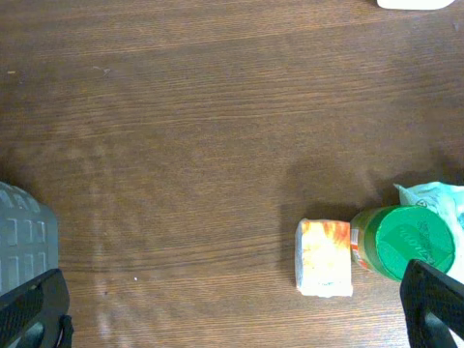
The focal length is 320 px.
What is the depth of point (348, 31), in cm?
39.0
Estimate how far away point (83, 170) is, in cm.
37.7
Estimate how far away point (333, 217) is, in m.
0.353
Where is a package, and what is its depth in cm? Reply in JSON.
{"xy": [324, 235], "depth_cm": 32.0}
